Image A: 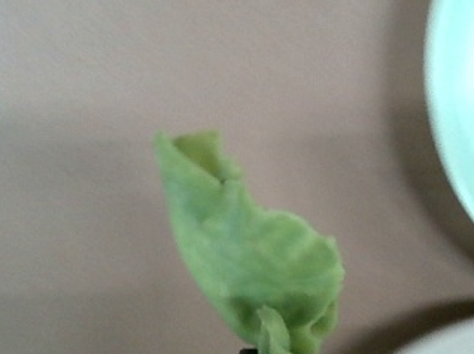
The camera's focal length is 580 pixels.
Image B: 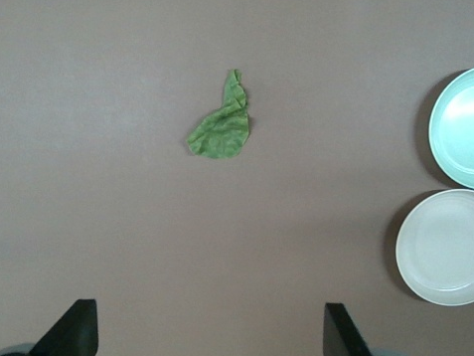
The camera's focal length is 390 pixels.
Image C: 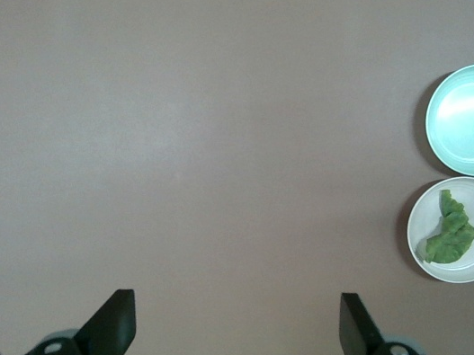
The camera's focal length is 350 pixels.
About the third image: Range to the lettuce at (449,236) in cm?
61.3

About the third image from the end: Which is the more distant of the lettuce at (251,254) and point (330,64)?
point (330,64)

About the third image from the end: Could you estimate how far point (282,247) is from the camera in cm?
15.1

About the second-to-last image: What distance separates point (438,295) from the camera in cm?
65.1

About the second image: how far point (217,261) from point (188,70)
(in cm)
32.0

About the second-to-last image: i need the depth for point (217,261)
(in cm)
65.3

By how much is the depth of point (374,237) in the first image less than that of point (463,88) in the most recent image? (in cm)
37.1

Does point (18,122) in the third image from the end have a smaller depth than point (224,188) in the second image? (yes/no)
Yes

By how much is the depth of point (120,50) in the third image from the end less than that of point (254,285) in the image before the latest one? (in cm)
43.0

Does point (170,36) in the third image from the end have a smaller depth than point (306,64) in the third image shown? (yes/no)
Yes

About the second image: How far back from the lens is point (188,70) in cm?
61.7

